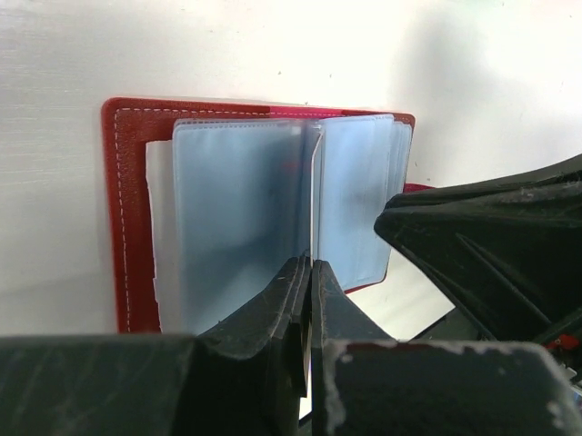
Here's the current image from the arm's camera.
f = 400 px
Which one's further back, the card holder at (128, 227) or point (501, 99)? point (501, 99)
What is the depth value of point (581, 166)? 0.150 metres
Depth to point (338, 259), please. 0.206 metres
